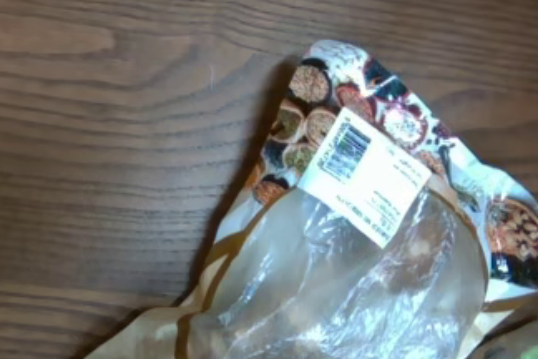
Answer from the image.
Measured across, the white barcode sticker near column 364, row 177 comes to 4.6 centimeters.
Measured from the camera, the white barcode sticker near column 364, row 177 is 22.1 centimeters away.
